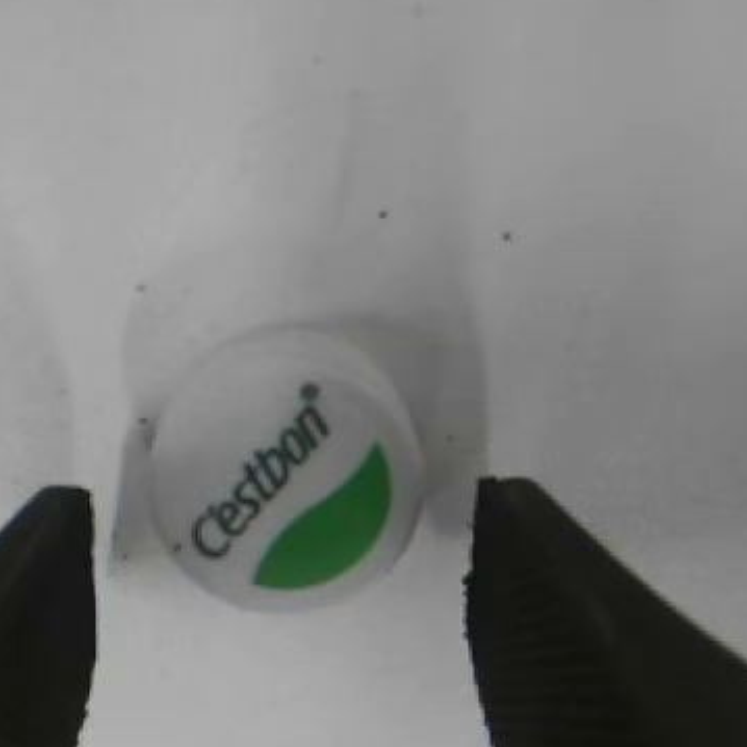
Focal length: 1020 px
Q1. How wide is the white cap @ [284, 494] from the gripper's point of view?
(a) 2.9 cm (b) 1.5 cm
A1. a

